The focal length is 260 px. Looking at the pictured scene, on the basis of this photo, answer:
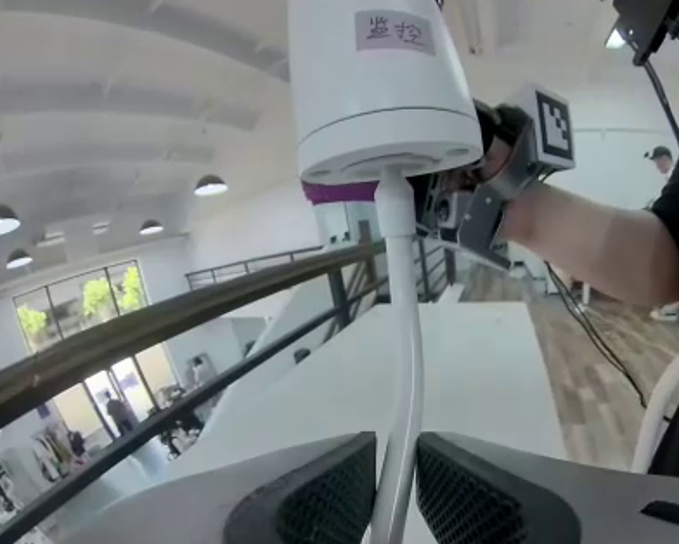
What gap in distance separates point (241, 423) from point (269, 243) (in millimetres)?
5881

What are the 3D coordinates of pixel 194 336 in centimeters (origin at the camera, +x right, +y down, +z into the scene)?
(-427.8, 178.1, 730.1)

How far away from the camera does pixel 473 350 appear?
599 millimetres

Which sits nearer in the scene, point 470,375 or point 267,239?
point 470,375

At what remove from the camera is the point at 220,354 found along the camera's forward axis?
23.900ft

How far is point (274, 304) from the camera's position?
19.242 ft

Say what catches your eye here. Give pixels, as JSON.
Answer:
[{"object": "cable", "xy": [407, 366]}]

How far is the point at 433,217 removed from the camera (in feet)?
0.706

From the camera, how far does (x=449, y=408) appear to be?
426 mm

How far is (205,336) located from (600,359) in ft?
27.826

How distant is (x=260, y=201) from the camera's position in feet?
19.526

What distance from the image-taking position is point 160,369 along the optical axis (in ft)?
23.084

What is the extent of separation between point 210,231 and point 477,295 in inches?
270.00

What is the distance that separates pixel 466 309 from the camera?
89.2cm

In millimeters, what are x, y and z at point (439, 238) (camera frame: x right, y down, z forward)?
(87, -31, 220)

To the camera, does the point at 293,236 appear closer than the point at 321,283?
No

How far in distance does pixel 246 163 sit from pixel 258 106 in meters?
1.362

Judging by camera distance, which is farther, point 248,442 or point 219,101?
point 219,101
